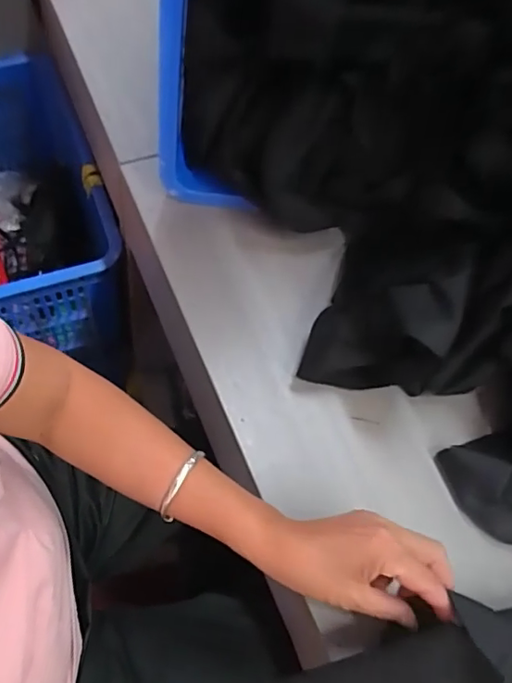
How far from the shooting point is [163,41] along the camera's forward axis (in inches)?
18.99

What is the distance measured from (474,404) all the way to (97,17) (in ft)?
2.073

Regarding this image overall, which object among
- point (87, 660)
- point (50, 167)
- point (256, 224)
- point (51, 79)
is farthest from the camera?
point (50, 167)

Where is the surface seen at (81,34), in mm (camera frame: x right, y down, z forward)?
(-218, -360, 689)

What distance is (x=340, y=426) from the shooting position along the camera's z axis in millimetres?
525

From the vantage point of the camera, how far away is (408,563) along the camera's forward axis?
37.7cm

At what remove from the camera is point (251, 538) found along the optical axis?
1.308 ft

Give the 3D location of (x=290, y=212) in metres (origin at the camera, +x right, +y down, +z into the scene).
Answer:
(0.027, -0.120, 0.575)

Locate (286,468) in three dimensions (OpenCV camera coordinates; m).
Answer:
(0.024, 0.124, 0.503)

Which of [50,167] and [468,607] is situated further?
[50,167]

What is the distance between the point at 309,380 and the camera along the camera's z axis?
0.542 metres

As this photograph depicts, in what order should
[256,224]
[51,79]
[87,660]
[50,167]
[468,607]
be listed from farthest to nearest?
[50,167] → [51,79] → [256,224] → [87,660] → [468,607]

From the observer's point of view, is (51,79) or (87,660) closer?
(87,660)

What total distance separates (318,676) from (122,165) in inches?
21.17

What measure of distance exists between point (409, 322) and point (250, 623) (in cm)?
33.0

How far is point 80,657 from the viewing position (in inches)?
18.15

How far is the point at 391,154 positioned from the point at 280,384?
10.09 inches

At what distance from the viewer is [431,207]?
1.802 ft

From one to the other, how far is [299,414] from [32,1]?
2.295 ft

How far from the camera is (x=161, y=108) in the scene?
0.528 m

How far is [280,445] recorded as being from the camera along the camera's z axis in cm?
51.1

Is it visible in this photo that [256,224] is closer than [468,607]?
No

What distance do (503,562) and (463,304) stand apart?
0.227m
